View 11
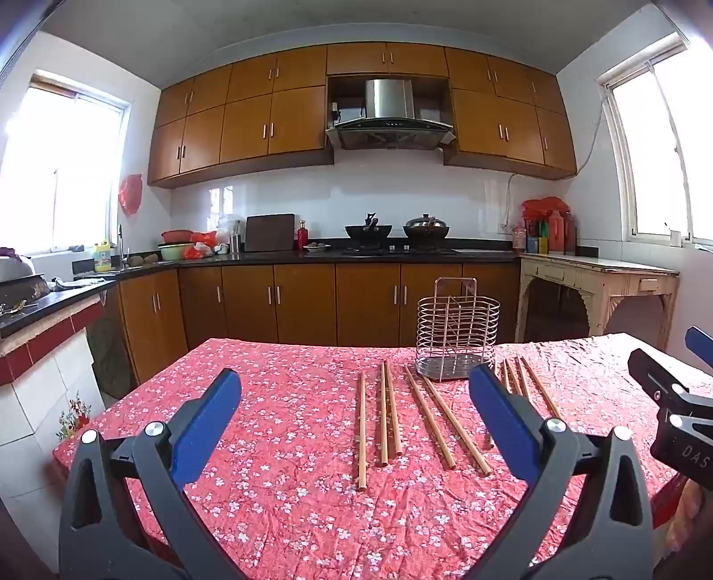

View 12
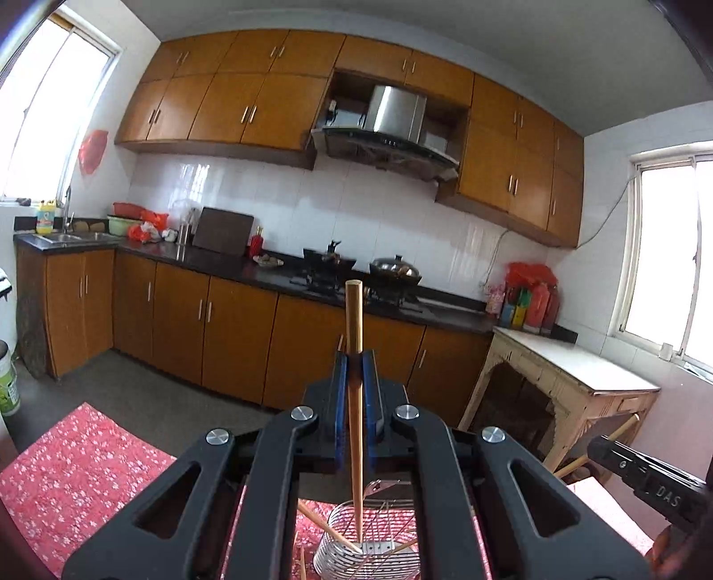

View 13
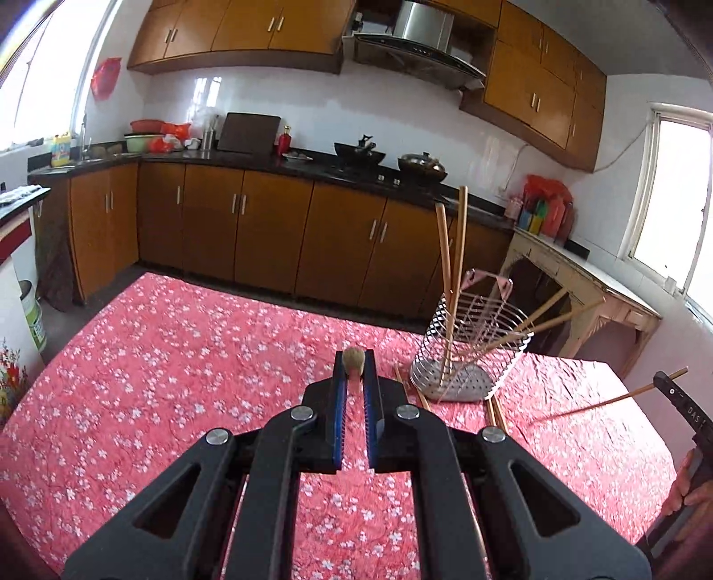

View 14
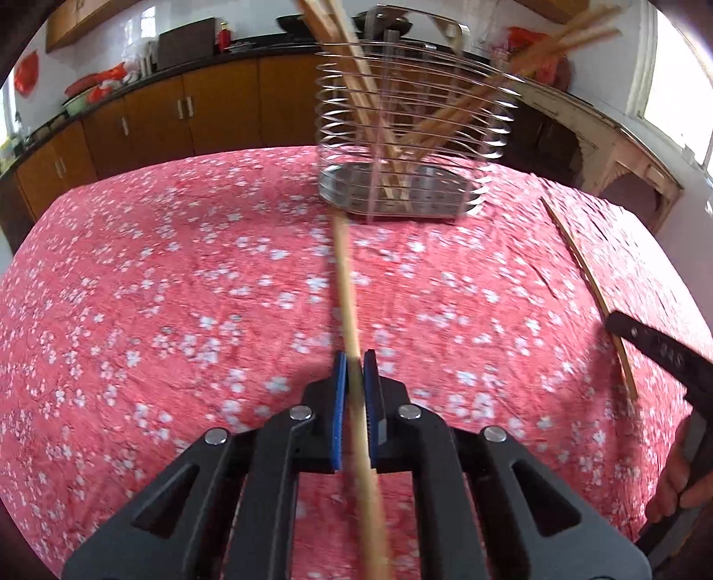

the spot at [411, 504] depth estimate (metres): 0.09
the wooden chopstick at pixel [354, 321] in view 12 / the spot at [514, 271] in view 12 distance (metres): 2.11
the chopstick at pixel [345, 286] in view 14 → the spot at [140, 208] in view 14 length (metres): 0.23
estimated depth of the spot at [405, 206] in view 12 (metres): 1.83
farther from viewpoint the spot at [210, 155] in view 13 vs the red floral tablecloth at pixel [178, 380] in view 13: spot at [210, 155] in view 13
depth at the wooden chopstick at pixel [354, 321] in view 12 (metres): 0.11
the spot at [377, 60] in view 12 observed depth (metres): 1.30
